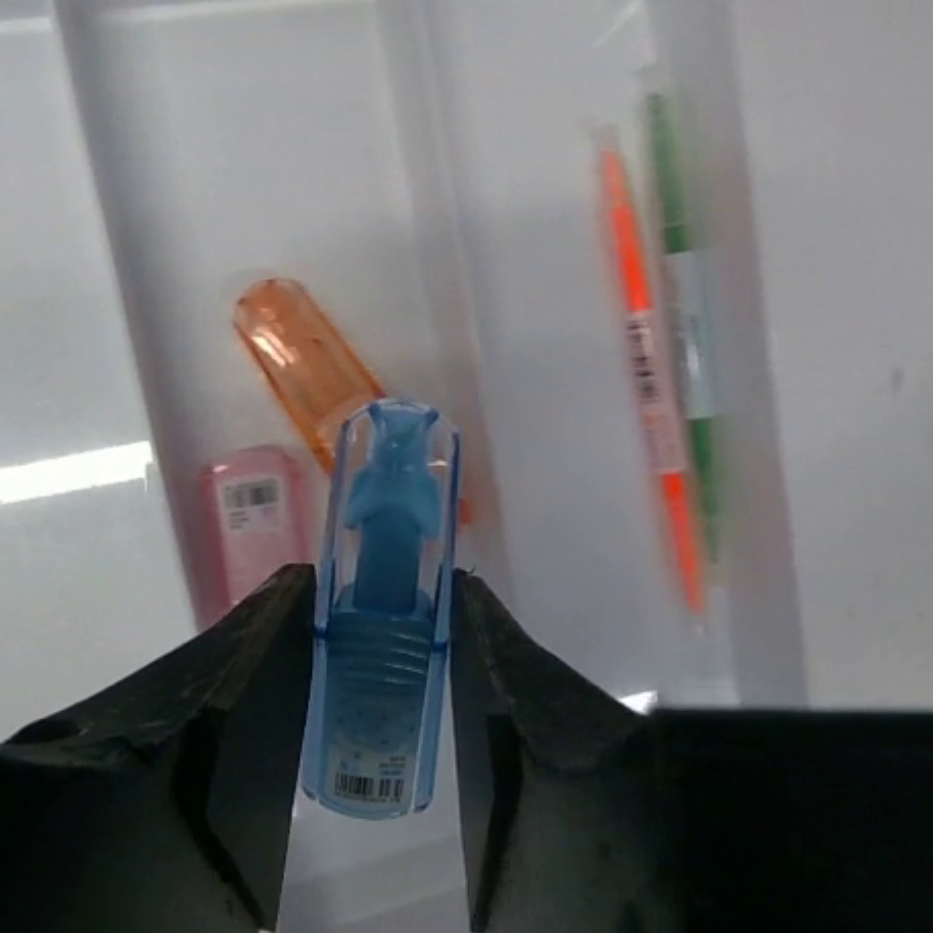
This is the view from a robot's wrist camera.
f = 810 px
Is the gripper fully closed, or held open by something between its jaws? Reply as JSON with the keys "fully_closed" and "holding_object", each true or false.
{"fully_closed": false, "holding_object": true}

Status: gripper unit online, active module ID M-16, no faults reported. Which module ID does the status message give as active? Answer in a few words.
Module M-16

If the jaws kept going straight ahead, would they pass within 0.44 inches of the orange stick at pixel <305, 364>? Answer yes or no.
no

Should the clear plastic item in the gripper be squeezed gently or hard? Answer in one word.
Gently

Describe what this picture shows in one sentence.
A black gripper holds a translucent blue plastic item over a white divided tray that contains similar orange and pink items on one side and an orange pen and a green pen on the other.

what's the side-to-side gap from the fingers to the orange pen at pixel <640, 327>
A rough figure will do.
3 inches to the right.

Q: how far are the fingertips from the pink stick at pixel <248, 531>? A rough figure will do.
roughly 3 inches

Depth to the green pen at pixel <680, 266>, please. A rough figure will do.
Roughly 9 inches from the viewpoint.

